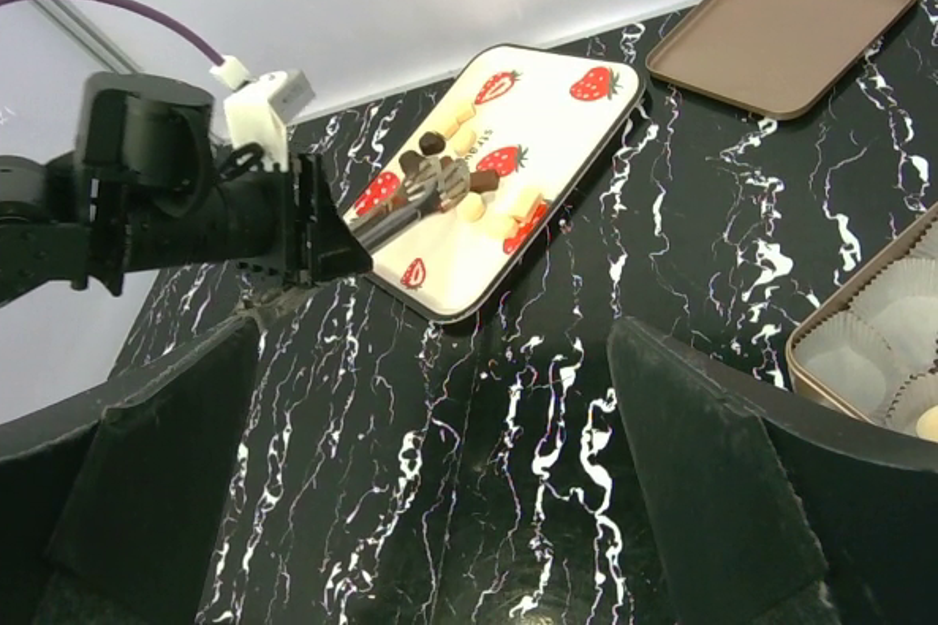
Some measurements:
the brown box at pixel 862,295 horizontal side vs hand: Right
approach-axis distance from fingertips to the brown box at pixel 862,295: 0.167m
